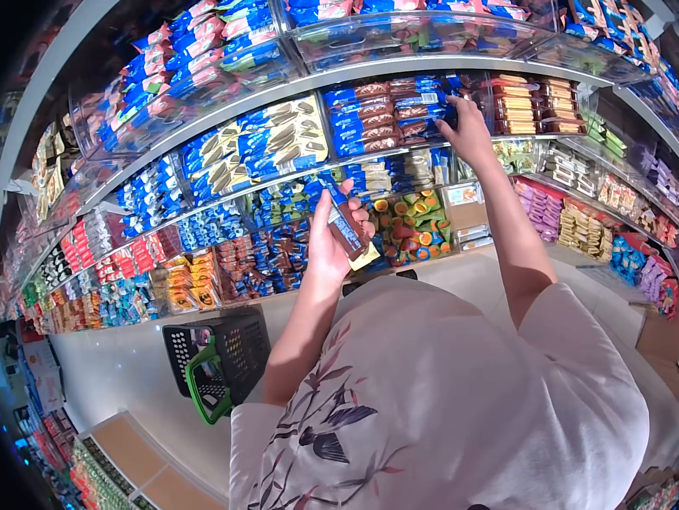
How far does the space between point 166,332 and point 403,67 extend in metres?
1.42

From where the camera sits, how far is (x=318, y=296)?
0.37m

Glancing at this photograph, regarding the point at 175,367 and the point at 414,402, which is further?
the point at 175,367

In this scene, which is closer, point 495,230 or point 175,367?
point 495,230

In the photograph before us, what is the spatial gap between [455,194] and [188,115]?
2.843 ft

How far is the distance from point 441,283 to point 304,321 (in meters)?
1.12

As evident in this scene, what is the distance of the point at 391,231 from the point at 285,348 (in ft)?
2.12

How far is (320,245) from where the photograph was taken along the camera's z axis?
360 mm

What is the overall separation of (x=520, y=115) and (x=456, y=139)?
192mm

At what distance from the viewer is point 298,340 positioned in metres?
0.36

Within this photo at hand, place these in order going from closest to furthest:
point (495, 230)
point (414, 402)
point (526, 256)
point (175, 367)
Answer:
point (414, 402)
point (526, 256)
point (495, 230)
point (175, 367)

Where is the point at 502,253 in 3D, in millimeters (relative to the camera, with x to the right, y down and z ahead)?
(234, -2, 325)

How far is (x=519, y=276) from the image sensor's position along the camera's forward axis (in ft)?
0.97

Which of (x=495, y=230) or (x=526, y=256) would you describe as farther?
(x=495, y=230)

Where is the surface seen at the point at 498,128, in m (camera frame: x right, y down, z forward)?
(0.289, -0.241, 0.377)

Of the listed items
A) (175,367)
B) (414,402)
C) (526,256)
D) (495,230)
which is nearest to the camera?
(414,402)

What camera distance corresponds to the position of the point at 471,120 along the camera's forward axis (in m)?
0.33

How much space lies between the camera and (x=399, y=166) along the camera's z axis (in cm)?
67.5

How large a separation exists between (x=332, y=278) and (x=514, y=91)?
50.4 cm

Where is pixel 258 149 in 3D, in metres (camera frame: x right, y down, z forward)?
(-0.140, -0.176, 0.402)

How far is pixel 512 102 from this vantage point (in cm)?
35.6

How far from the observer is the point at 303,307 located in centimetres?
37.2

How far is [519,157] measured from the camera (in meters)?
0.60
